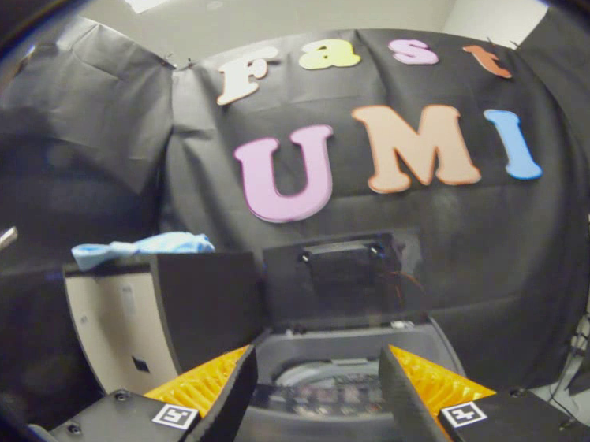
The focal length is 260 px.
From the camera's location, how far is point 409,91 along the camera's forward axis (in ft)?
2.126

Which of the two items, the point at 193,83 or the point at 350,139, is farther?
the point at 193,83

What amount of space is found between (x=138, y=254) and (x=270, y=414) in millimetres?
277

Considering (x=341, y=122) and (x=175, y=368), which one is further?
(x=341, y=122)

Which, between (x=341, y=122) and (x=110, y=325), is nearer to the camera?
(x=110, y=325)

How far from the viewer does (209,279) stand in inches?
14.95

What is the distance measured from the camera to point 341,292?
610 millimetres

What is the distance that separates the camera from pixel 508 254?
52.2cm

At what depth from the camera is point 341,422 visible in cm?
19.2

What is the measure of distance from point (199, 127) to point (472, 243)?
0.884 meters

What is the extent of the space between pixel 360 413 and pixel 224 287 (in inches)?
12.26

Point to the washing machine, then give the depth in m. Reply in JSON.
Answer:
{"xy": [334, 421], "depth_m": 0.195}

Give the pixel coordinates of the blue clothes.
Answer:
(141,248)

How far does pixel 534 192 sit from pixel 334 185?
615 millimetres

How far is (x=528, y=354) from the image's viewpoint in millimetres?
445

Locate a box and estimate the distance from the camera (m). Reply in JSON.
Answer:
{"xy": [161, 311], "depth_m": 0.267}

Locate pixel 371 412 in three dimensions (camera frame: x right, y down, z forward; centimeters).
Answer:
(7.9, 24.0, 19.9)

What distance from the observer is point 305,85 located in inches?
28.47

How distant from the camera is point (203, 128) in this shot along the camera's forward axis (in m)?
0.744

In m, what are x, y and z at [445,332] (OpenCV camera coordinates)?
(0.394, 0.332, 0.537)
